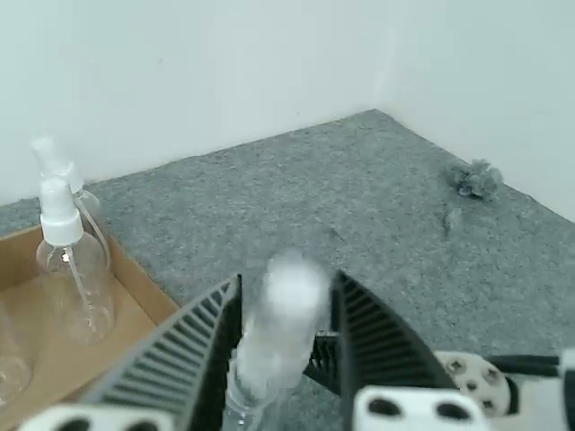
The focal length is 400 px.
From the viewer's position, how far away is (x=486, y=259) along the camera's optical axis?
0.510 meters

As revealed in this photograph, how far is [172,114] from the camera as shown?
0.551 m

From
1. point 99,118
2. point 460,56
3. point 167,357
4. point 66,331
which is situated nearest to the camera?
point 167,357

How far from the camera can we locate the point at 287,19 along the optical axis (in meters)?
0.575

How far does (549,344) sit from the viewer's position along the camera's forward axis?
0.433 m

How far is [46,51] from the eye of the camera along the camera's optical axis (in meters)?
0.417

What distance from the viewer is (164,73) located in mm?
511

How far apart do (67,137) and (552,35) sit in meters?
0.654

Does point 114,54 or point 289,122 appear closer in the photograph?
point 114,54

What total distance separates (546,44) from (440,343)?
0.453 m

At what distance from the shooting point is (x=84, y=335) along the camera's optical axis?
0.363m

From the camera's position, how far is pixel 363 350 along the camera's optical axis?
0.285 ft

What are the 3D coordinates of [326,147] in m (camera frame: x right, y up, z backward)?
(0.065, 0.115, -0.656)

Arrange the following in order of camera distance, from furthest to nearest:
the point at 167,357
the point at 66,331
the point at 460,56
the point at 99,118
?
the point at 460,56 > the point at 99,118 > the point at 66,331 > the point at 167,357

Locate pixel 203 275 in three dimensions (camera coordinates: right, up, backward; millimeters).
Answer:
(-93, -63, -453)

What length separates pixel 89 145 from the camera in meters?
0.505

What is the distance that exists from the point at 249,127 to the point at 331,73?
0.566 ft

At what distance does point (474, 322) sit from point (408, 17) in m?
0.538

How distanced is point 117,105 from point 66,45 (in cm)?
8.6

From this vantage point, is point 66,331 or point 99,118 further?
point 99,118

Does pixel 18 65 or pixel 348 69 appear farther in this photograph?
pixel 348 69

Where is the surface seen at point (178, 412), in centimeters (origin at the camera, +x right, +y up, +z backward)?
(-2.0, -3.6, -7.6)
